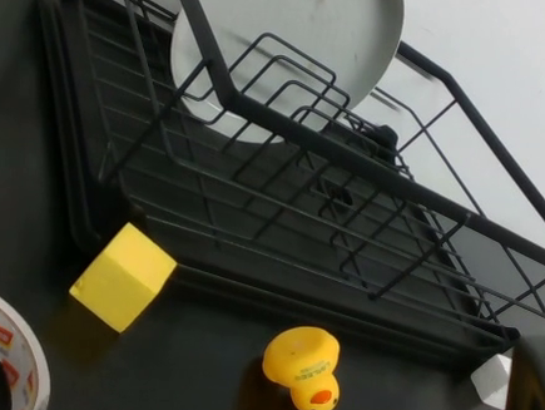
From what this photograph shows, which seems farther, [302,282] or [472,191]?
[472,191]

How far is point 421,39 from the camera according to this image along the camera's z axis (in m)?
0.81

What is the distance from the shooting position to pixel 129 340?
1.350 ft

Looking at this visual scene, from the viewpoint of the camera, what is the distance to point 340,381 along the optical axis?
20.41 inches

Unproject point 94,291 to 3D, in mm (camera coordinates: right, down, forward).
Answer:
(-95, 46, 406)

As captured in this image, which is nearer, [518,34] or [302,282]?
[302,282]

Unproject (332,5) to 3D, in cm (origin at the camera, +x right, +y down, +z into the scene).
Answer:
(4.8, -15.9, 60.3)

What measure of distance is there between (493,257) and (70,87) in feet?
1.94

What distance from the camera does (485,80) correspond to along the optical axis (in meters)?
0.89

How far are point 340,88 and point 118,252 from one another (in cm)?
31.4

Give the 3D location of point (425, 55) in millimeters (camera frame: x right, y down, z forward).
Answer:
(168, -164, 831)

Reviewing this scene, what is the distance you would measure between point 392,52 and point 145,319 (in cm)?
32.5

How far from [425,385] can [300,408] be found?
0.17 m

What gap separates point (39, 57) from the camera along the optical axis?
554mm

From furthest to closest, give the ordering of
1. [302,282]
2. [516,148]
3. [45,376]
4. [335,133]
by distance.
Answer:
1. [516,148]
2. [335,133]
3. [302,282]
4. [45,376]

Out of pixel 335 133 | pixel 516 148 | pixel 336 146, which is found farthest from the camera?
pixel 516 148

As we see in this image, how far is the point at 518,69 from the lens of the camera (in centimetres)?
89.4

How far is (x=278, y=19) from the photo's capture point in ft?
1.96

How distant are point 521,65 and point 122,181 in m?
0.61

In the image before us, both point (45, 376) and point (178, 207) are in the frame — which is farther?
point (178, 207)

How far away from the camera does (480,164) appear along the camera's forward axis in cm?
98.8

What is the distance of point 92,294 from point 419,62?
532 millimetres

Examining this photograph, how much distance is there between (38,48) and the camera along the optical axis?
56.3 cm
